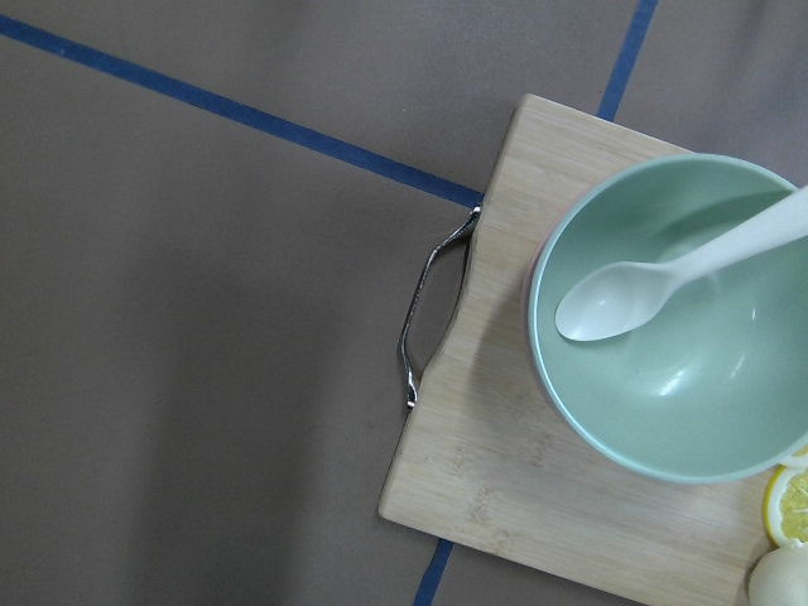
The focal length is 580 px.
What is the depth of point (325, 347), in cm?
31.8
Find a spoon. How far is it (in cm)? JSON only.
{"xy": [624, 293], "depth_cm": 27.5}
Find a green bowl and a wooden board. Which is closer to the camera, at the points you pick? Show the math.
Green bowl: at (695, 397), depth ≈ 28.1 cm
Wooden board: at (493, 474), depth ≈ 31.4 cm
Comparison: 28.1 < 31.4
Closer: green bowl
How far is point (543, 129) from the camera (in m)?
0.305
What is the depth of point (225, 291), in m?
0.316
